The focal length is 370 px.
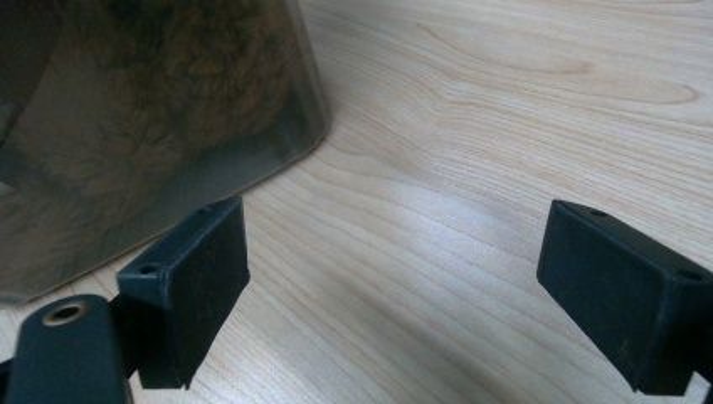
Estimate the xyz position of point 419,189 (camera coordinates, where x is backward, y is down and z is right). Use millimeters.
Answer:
(-159, -6, 28)

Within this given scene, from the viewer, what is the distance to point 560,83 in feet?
0.560

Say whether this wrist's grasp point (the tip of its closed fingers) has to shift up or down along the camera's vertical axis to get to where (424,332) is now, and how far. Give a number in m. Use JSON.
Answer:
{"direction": "down", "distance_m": 0.037}

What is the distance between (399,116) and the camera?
0.184 metres

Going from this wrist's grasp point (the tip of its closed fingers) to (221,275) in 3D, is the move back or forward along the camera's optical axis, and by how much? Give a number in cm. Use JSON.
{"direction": "back", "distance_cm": 2.9}

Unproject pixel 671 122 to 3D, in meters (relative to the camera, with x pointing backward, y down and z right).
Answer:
(-0.147, -0.033, 0.129)

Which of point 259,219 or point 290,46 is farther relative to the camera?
point 259,219

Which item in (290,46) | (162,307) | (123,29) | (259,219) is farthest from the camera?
(259,219)

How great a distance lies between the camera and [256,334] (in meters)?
0.142

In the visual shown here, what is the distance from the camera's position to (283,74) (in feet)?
0.475

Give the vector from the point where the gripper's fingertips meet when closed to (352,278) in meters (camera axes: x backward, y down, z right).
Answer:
(-0.033, 0.022, -0.010)

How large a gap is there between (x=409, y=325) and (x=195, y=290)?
82 mm

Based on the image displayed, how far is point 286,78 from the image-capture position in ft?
0.479

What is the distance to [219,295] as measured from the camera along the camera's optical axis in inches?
3.28

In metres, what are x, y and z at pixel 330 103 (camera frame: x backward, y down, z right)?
(-0.201, -0.055, -0.014)

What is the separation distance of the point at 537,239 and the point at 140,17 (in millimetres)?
151

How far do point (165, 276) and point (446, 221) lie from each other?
0.361 ft

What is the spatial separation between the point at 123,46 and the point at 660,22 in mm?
231

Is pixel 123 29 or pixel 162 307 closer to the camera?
pixel 162 307

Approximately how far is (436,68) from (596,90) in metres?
0.076

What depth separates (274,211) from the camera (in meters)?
0.171

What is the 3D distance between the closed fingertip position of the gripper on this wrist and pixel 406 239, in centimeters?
3.8

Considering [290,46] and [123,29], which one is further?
[290,46]

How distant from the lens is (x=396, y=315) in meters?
0.134

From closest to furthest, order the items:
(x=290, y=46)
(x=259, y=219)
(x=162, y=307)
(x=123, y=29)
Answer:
(x=162, y=307) → (x=123, y=29) → (x=290, y=46) → (x=259, y=219)

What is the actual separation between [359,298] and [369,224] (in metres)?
0.032

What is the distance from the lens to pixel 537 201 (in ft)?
0.471
